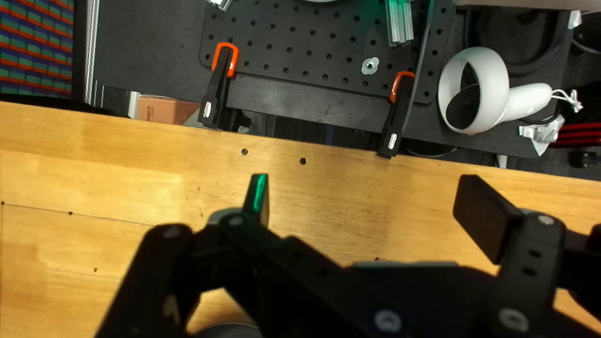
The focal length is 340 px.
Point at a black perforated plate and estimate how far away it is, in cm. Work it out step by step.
Pixel: (305, 41)
Edges: (200, 48), (419, 48)
Apparent size = 419 - 200 = 219 px
Real size ~ 28.6 cm
Distance from the camera = focal length * real size / apparent size = 340 * 28.6 / 219 = 44.4 cm
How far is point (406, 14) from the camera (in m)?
0.411
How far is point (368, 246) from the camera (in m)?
0.473
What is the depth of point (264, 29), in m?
0.453
